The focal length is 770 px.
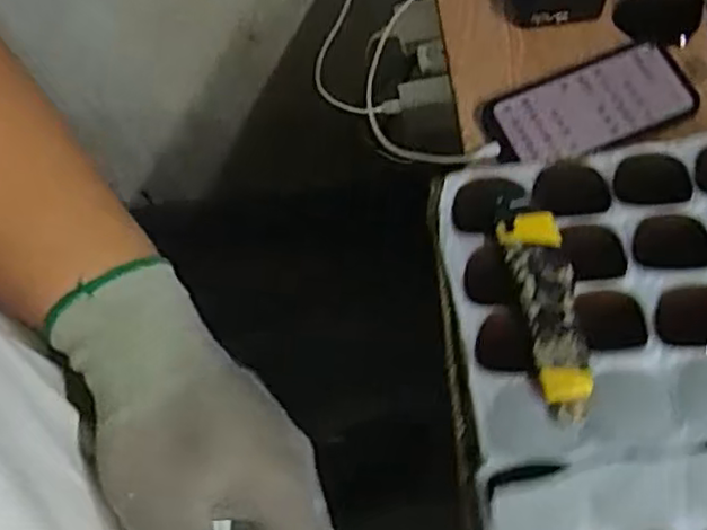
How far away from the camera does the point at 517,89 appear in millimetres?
623

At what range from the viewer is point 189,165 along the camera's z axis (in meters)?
1.233

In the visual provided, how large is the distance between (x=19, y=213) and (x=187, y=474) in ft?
0.432

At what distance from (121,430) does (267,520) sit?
0.224 ft

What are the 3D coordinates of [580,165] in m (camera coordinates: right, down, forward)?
(0.164, -0.073, 0.545)

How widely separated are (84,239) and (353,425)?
0.975 metres

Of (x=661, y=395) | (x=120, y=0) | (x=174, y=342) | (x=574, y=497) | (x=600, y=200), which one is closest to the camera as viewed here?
(x=174, y=342)

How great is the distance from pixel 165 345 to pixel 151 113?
0.915 metres

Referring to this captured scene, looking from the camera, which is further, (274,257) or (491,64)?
(274,257)

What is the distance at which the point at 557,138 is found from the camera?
60.5 centimetres

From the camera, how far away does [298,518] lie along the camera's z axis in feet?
1.024

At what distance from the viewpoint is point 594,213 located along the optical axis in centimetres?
52.3

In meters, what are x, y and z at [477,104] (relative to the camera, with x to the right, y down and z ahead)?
(0.103, -0.133, 0.630)

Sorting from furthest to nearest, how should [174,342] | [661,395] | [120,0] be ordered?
[120,0]
[661,395]
[174,342]

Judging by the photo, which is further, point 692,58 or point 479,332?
point 692,58

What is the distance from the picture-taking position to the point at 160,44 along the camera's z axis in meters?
1.076

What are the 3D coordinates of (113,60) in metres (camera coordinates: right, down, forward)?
(-0.327, -0.281, 1.099)

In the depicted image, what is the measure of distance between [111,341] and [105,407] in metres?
0.026

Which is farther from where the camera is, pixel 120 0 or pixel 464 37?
pixel 120 0

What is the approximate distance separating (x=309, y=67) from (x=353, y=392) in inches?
21.30

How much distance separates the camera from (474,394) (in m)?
0.490

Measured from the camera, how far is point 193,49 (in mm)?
1077

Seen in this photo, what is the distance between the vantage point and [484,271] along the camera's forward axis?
1.673ft
